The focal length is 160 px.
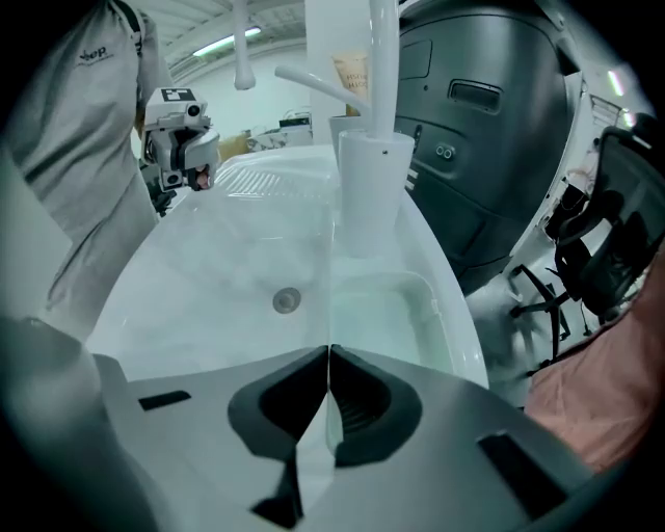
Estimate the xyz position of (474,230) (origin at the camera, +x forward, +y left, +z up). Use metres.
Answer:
(0.309, -0.359, 0.101)

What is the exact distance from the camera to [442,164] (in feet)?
1.008

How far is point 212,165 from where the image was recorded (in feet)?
0.500

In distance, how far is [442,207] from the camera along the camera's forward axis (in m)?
0.364

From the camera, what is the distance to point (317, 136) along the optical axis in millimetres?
527

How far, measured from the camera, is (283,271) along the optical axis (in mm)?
343

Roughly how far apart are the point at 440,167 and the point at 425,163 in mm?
48

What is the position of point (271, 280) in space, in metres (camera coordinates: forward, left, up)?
(0.336, 0.135, -0.023)

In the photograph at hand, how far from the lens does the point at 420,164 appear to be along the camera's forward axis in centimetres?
36.4

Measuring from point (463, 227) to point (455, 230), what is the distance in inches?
1.04

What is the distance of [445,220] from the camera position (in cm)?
37.4

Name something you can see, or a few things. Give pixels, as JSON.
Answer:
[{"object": "soap dish", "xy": [381, 313]}]

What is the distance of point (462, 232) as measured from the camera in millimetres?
338
